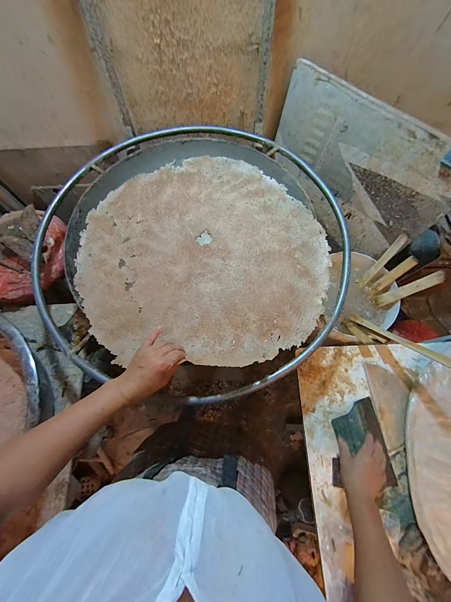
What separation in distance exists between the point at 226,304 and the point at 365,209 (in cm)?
65.7

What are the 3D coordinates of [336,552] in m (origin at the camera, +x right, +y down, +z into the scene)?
(0.241, 0.545, 0.522)

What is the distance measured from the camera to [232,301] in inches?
21.84

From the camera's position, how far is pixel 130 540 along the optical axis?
21.5cm

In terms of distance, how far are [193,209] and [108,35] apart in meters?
0.507

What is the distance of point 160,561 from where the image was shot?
0.692 ft

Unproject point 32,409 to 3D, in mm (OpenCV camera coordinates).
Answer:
(-424, 237, 527)

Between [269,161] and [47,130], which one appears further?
[47,130]

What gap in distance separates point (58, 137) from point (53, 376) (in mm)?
970

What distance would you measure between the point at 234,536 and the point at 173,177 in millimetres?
746

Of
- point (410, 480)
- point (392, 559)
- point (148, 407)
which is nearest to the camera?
point (392, 559)

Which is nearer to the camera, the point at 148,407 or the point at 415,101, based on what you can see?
the point at 415,101

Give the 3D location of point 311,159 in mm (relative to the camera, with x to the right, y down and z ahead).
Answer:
(306, -500, 852)

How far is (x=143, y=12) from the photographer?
612 millimetres

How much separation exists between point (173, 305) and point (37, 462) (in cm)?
33.6

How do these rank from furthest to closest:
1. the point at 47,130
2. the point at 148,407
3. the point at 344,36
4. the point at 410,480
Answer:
the point at 148,407 > the point at 47,130 > the point at 344,36 > the point at 410,480

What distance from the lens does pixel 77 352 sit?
55.0 cm

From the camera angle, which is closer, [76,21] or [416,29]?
[76,21]

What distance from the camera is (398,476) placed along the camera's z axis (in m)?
0.599

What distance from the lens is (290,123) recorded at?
81.9 centimetres

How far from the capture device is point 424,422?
0.609 m

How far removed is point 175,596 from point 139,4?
1.070 metres

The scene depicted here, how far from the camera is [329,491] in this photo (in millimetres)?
595
